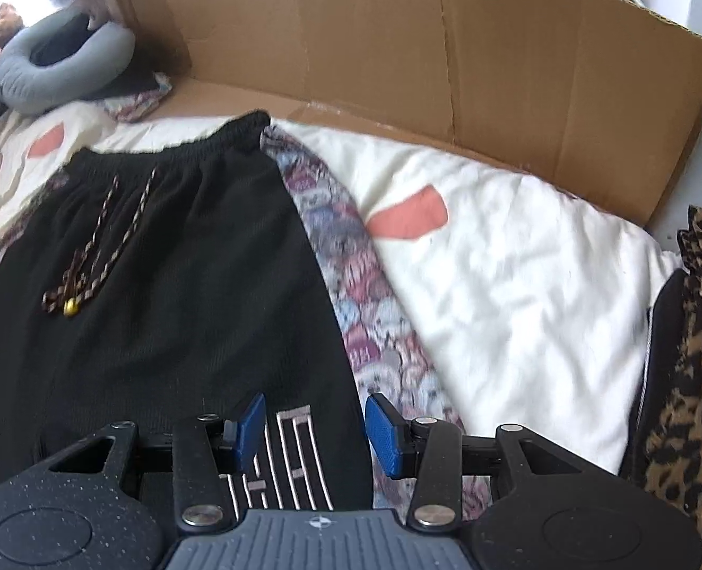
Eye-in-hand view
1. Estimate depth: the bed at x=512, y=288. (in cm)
28.6 cm.
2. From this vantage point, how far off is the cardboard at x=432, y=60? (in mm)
347 mm.
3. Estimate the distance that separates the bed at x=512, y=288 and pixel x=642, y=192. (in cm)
17.7 cm.
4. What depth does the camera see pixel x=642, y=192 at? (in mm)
288 mm.
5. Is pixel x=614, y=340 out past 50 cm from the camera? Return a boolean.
False
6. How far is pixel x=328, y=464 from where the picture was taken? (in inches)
8.7 in.
